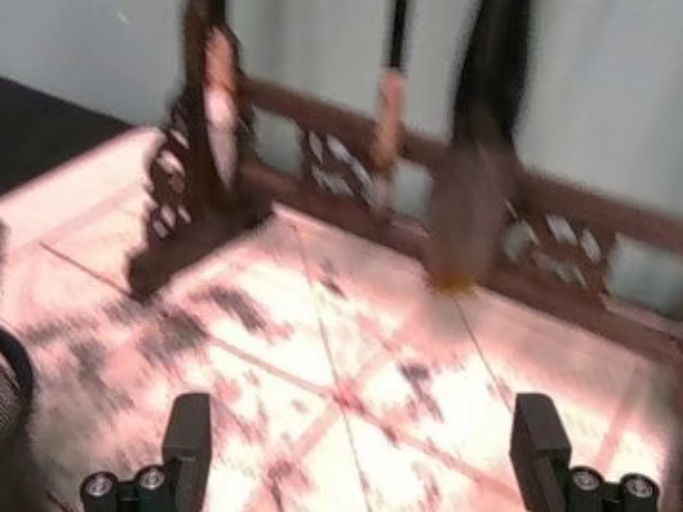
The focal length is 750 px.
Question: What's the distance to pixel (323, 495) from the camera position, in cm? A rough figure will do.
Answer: 29 cm

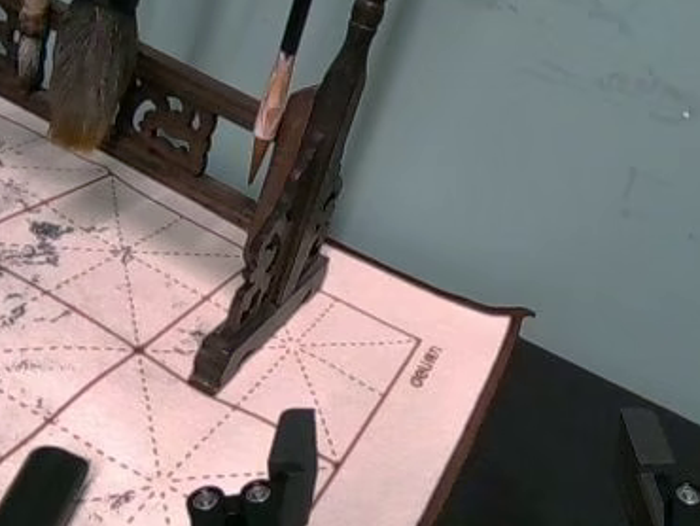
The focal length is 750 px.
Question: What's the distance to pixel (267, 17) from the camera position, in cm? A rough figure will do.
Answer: 42 cm

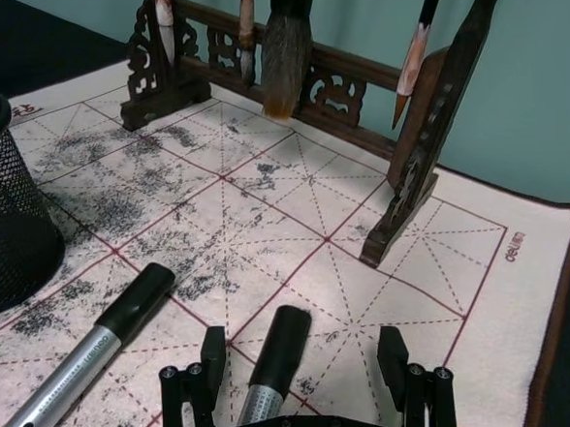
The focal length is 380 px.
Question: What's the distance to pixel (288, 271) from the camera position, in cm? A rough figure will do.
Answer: 24 cm

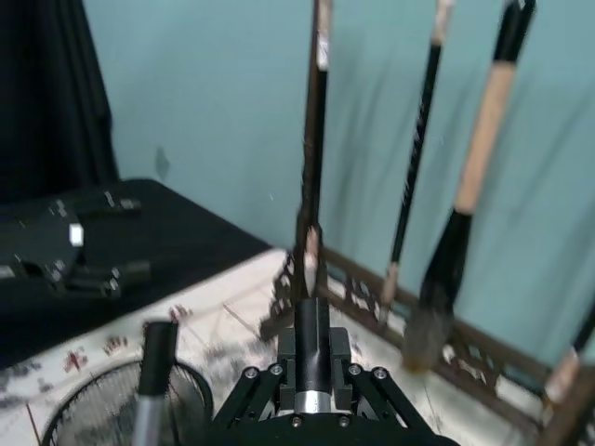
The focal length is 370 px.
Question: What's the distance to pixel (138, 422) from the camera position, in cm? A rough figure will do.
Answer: 22 cm

